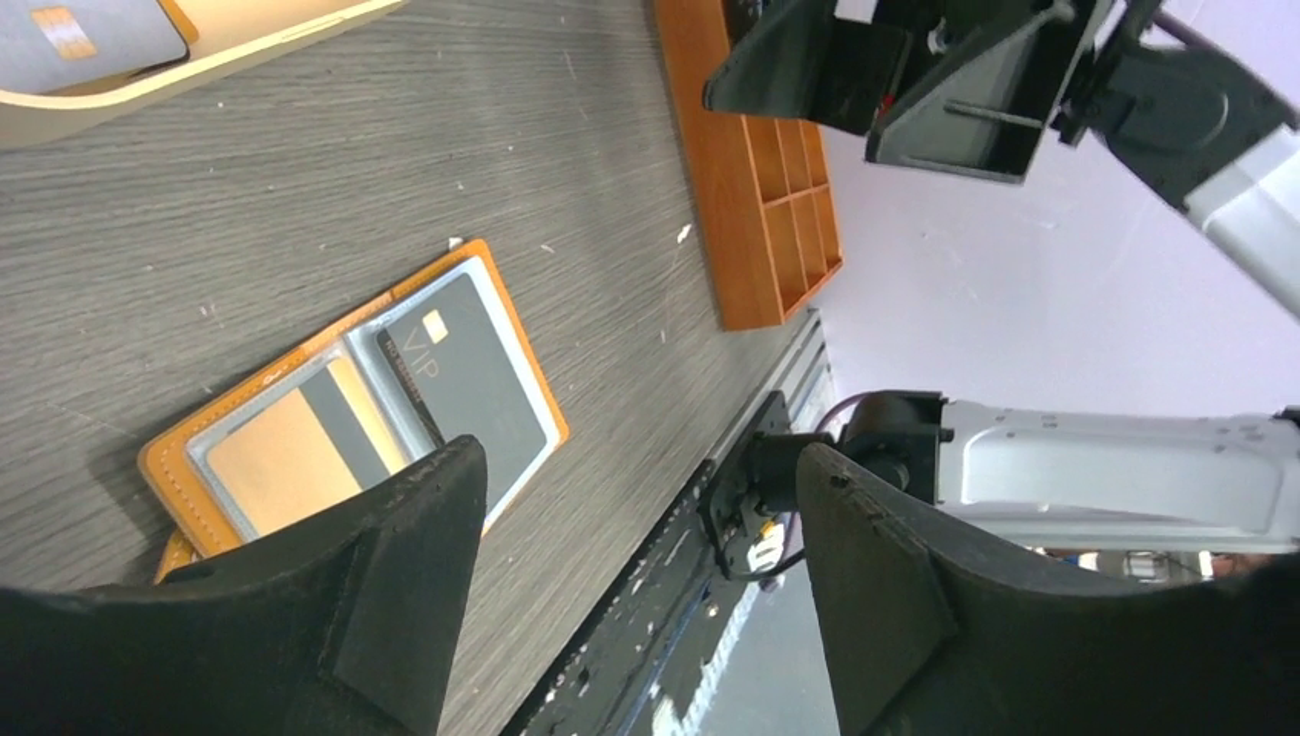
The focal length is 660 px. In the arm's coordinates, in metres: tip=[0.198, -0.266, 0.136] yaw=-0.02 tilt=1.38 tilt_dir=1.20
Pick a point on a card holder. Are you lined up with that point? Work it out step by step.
Card holder: at (417, 374)
Going straight down, the gripper lands at: (325, 483)
Gap right in the image ≈ 0.029 m
Gap up in the image ≈ 0.042 m
Image right, in the arm's axes = (cos(yaw), sin(yaw)) = (cos(-0.02), sin(-0.02)) = (1.000, -0.020)
Image up, in the arm's axes = (-sin(yaw), cos(yaw)) = (0.020, 1.000)
Move = gap right * image right + gap up * image up = 0.029 * (1.000, -0.020) + 0.042 * (0.020, 1.000) = (0.030, 0.041) m
Goal = tip + move = (0.198, -0.266) + (0.030, 0.041) = (0.228, -0.225) m
Length of the move = sqrt(0.030^2 + 0.041^2) = 0.051 m
Lined up (within 0.02 m)? 0.051 >= 0.02, so no
